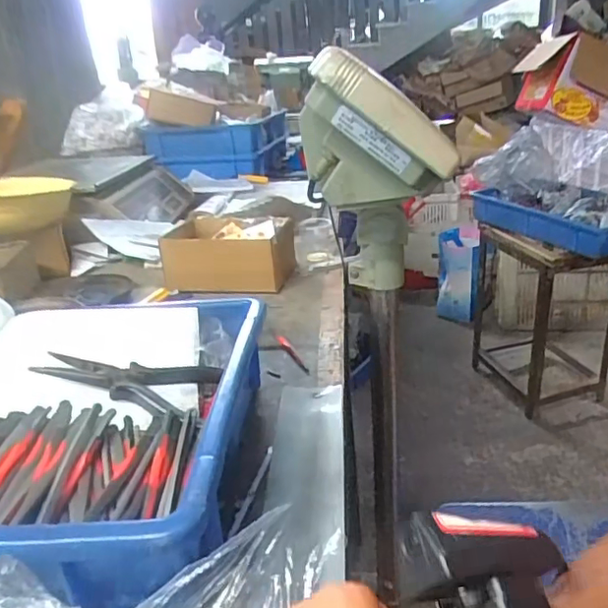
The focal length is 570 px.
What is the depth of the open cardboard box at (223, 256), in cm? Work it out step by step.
Endpoints: (160, 253), (295, 256)
Real size ≈ 17.7 cm
Size in pixels = sqrt((295 - 160)^2 + (256 - 253)^2) = 135 px
Distance = focal length * real size / size in pixels = 570 * 17.7 / 135 = 74.7 cm
